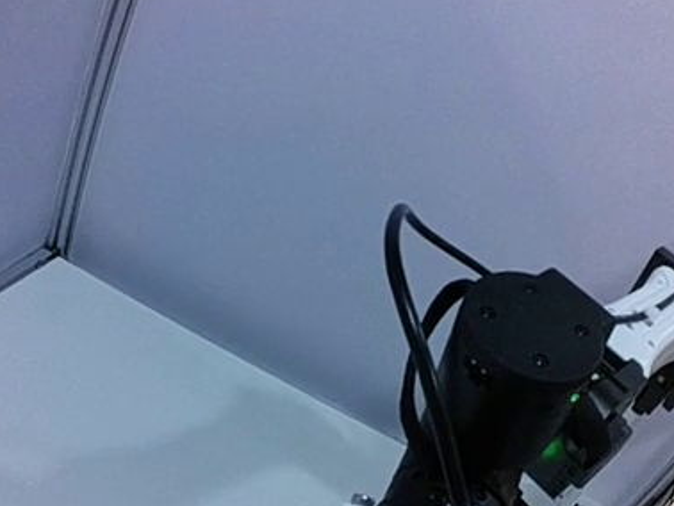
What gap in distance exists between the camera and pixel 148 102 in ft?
2.668

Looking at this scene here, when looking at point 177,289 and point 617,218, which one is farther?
point 177,289

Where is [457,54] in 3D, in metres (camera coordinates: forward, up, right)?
(0.703, 0.241, 0.144)

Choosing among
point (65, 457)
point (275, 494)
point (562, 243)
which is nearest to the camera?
point (65, 457)

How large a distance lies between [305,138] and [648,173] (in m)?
0.437

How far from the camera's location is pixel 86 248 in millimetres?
918

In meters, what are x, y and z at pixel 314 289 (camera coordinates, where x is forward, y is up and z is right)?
(0.851, -0.051, -0.031)

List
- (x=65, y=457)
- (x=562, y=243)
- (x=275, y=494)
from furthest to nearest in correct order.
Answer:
(x=562, y=243) → (x=275, y=494) → (x=65, y=457)

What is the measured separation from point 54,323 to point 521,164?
64.5 cm

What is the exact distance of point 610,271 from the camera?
0.745 metres

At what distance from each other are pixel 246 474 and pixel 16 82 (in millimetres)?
551

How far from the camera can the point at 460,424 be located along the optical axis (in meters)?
0.230

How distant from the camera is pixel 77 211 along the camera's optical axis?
2.956ft

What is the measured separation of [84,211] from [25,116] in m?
0.222

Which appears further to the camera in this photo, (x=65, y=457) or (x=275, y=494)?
(x=275, y=494)

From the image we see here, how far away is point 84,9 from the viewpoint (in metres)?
0.708

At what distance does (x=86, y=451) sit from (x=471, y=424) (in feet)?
1.740

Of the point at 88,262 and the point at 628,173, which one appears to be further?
the point at 88,262

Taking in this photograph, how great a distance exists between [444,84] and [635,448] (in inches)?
23.74

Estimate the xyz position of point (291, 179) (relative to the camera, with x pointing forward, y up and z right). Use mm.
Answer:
(804, 98, -60)

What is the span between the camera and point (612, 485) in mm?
856

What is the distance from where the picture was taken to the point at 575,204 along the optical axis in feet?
2.392

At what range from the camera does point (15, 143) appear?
0.708m
